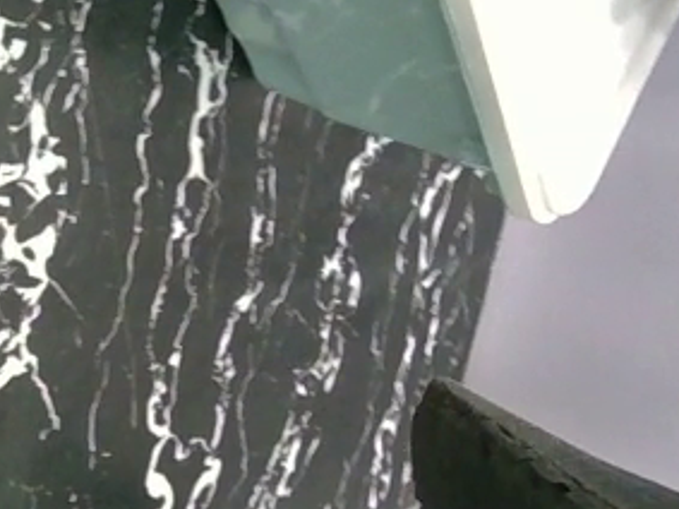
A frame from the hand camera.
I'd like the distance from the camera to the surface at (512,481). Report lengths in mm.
Roughly 115 millimeters from the viewpoint.
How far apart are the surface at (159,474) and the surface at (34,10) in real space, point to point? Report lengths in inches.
10.1 inches or so.
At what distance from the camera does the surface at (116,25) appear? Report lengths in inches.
15.9 inches from the camera.
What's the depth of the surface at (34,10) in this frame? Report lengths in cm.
It's roughly 36.5 centimeters from the lens.
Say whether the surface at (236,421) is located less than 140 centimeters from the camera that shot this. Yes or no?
yes
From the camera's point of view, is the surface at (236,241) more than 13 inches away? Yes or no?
yes
